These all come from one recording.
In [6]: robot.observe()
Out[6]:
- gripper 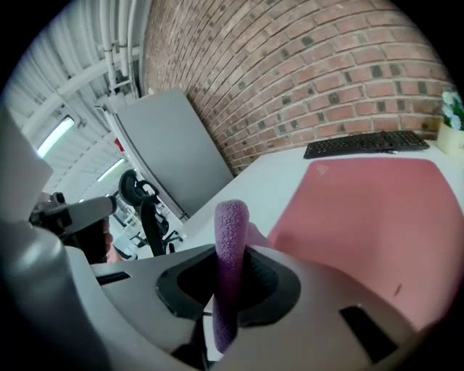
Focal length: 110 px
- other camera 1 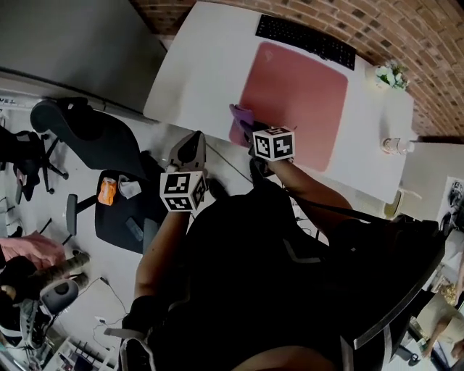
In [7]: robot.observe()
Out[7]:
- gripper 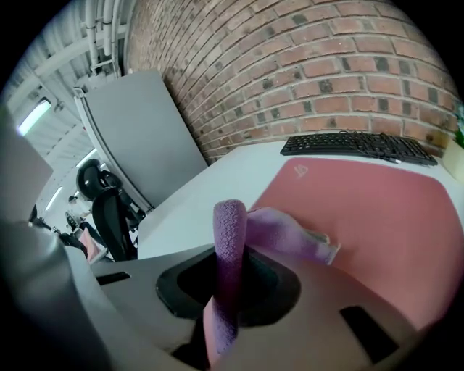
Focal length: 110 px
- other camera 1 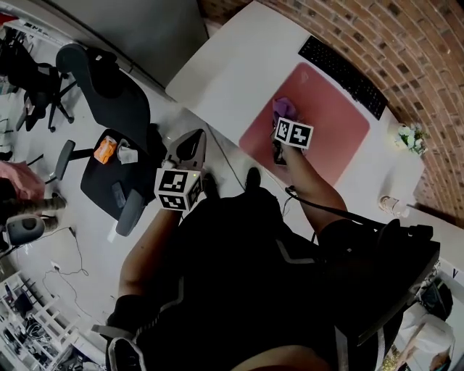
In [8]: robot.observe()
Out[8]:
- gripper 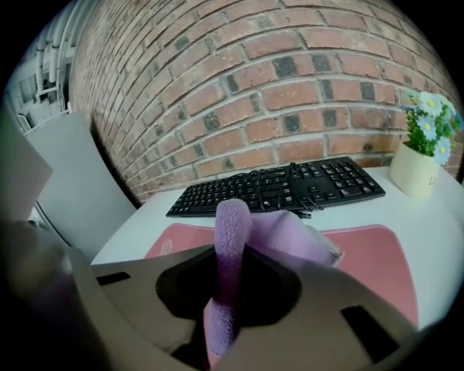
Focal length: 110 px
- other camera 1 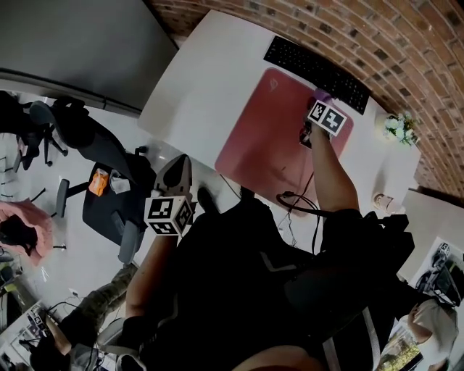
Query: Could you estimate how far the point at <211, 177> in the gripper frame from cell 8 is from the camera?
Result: roughly 13.4 inches
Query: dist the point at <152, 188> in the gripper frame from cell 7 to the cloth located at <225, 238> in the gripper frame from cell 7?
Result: roughly 27.0 inches
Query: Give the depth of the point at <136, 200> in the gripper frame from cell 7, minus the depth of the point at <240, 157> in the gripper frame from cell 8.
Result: 9.0 inches
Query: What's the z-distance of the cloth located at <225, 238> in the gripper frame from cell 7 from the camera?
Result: roughly 3.4 inches
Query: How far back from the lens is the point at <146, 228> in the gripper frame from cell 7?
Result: roughly 11.3 inches
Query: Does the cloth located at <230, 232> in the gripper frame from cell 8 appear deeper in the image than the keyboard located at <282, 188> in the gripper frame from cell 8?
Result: no
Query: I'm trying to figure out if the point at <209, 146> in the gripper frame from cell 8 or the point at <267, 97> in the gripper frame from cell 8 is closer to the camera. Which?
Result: the point at <267, 97> in the gripper frame from cell 8
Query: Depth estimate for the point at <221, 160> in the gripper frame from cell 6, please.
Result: roughly 33.5 inches
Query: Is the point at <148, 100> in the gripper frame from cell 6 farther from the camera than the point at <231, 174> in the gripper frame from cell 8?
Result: yes
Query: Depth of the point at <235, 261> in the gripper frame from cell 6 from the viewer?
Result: roughly 3.3 inches
